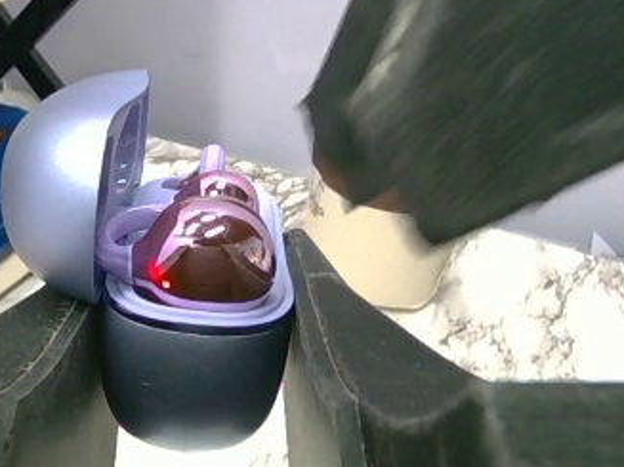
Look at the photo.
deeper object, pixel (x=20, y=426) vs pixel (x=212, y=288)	Pixel (x=212, y=288)
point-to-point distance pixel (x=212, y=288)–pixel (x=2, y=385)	3.3cm
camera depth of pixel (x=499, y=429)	3.6cm
